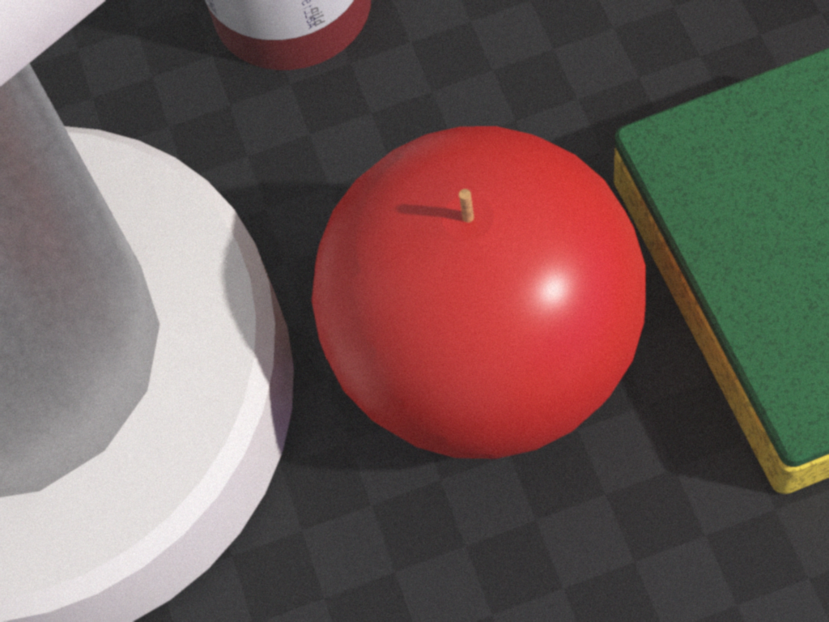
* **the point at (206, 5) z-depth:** 47.1 centimeters.
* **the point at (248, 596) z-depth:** 38.9 centimeters.
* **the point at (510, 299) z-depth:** 34.0 centimeters.
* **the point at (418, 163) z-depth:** 35.7 centimeters.
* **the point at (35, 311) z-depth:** 31.6 centimeters.
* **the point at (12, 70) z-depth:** 25.3 centimeters.
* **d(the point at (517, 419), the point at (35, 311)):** 10.9 centimeters.
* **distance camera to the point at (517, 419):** 35.2 centimeters.
